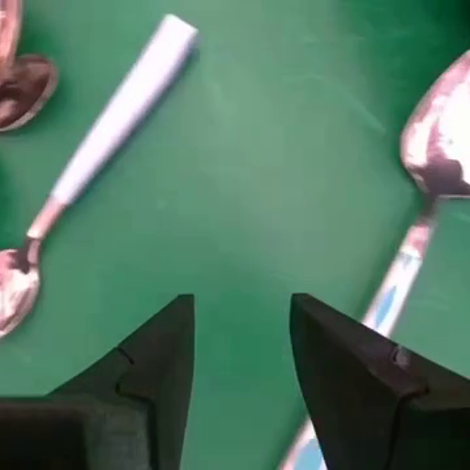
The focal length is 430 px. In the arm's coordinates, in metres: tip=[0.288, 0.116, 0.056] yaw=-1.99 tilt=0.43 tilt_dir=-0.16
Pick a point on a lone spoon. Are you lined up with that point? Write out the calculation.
Lone spoon: pixel (447, 170)
Where the gripper would land: (244, 292)
Gap right in the image: about 0.075 m
Gap up in the image: about 0.046 m
Image right, in the arm's axes = (cos(yaw), sin(yaw)) = (cos(-1.99), sin(-1.99)) = (-0.407, -0.913)
Image up, in the arm's axes = (-sin(yaw), cos(yaw)) = (0.913, -0.407)
Move = gap right * image right + gap up * image up = 0.075 * (-0.407, -0.913) + 0.046 * (0.913, -0.407) = (0.011, -0.087) m
Target = tip + move = (0.288, 0.116) + (0.011, -0.087) = (0.299, 0.029) m
Length of the move = sqrt(0.011^2 + (-0.087)^2) = 0.088 m
Lined up (within 0.02 m)? 0.088 >= 0.02, so no
